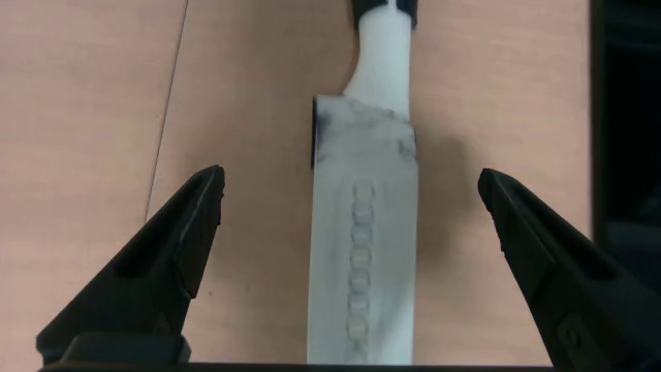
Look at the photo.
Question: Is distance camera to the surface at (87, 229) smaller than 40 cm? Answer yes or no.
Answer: yes

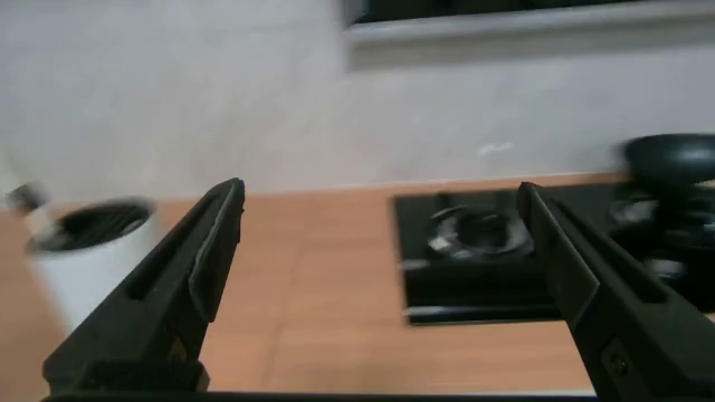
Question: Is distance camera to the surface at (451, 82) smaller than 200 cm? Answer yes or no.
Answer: yes

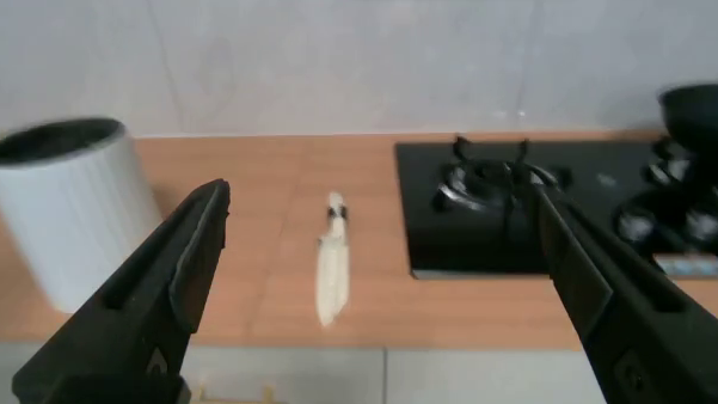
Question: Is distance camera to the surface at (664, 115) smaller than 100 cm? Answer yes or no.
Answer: yes

